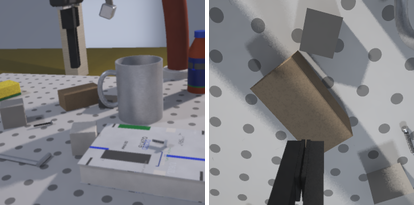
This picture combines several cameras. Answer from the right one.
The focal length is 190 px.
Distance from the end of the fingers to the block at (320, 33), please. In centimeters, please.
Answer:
9.5 cm
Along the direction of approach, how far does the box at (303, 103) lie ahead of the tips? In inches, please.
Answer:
2.0 in
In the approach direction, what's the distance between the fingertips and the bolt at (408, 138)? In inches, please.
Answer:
3.2 in
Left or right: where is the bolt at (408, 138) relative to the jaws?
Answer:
right
